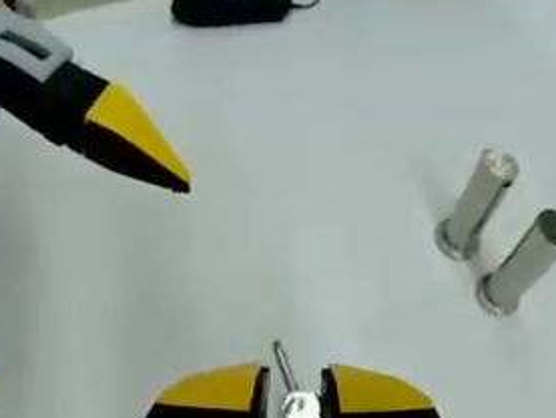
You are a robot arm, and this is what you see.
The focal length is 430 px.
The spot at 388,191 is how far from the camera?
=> 9.6 inches
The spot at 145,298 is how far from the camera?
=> 8.0 inches
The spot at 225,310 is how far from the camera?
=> 7.9 inches
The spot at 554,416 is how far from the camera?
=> 6.3 inches
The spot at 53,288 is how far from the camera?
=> 8.1 inches
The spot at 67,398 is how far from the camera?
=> 6.7 inches
